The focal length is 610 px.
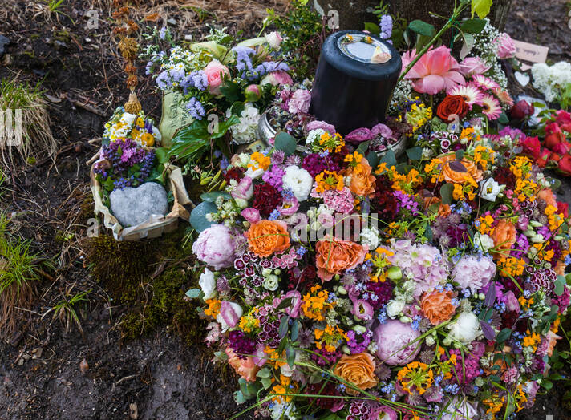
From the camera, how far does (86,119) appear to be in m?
3.12

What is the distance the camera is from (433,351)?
202cm

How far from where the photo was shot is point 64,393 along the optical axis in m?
2.41

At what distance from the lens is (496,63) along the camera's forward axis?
285 centimetres

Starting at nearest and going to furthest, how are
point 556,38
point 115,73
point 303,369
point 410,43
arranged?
point 303,369
point 410,43
point 115,73
point 556,38

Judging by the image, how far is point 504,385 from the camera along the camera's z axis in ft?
7.03

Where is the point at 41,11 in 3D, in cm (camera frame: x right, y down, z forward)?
(-127, -103, 342)

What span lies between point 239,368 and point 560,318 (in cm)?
140

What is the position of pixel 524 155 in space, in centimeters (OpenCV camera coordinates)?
(107, -24, 268)

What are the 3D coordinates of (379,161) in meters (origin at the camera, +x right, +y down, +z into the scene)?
(0.36, -0.18, 2.30)

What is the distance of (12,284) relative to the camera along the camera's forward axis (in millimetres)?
2559

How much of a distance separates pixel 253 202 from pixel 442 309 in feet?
2.50

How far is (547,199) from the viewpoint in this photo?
2.36 meters

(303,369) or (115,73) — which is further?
(115,73)

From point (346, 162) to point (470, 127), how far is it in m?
0.59

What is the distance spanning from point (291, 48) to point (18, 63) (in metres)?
1.41

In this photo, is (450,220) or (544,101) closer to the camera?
(450,220)

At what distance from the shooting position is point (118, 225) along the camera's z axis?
8.26 ft

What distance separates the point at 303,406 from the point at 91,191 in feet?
4.67

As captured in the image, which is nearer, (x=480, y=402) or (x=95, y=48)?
(x=480, y=402)

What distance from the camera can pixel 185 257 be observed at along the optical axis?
263cm

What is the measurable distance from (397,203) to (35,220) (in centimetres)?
162

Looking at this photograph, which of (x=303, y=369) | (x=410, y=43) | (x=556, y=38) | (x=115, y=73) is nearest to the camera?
(x=303, y=369)
